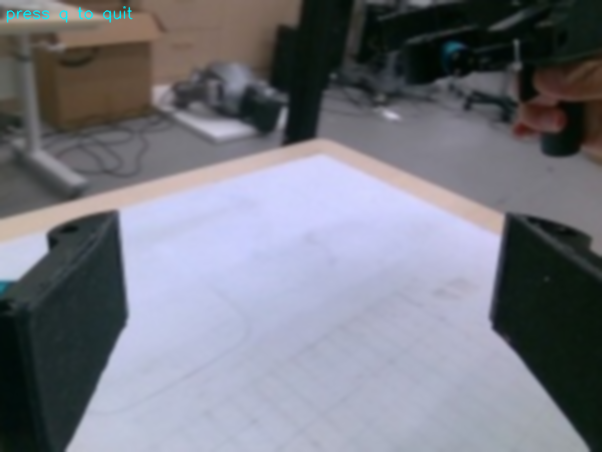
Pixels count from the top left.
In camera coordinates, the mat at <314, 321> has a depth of 411 mm.
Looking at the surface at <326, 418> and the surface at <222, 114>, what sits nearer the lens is the surface at <326, 418>.
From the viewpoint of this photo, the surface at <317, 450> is 308 mm away.
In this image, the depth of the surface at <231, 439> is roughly 304 mm.
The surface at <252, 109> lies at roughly 2609 mm from the camera.
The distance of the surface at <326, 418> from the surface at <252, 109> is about 2412 mm.
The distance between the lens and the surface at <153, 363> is 345 mm.
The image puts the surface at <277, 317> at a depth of 409 mm.
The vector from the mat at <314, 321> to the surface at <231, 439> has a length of 131 mm.
